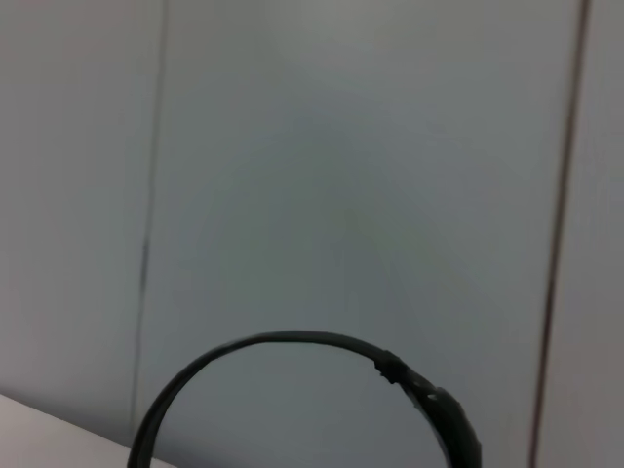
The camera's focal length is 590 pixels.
In this image, the depth of the handle at [294, 337] is roughly 0.498 metres.
distance from the spot at [571, 315] to the handle at [294, 337] is roughly 0.218 metres
Of the spot at [165, 253] and the spot at [341, 82], the more remote from the camera is the spot at [165, 253].
Seen from the camera, the spot at [107, 163] lies at a depth of 0.602 metres.
